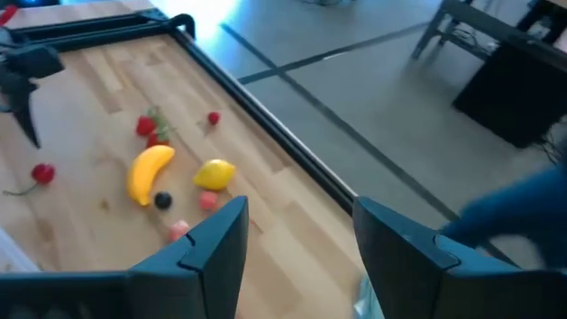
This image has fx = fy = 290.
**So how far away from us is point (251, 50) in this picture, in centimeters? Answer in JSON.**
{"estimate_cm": 234.5}

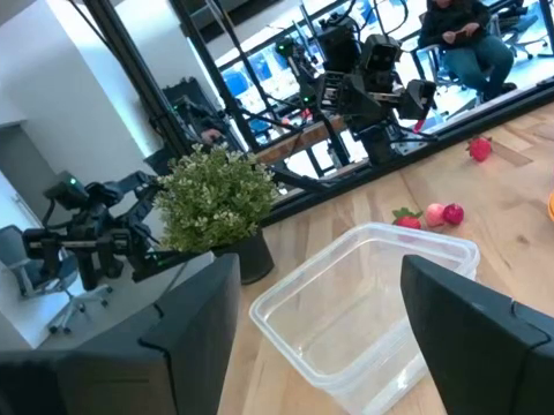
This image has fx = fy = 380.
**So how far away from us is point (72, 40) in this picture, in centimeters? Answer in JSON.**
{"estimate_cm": 372.1}

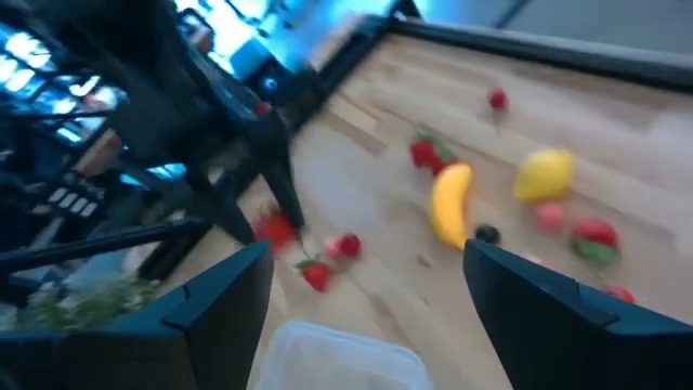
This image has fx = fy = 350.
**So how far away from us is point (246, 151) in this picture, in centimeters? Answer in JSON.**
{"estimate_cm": 25.1}

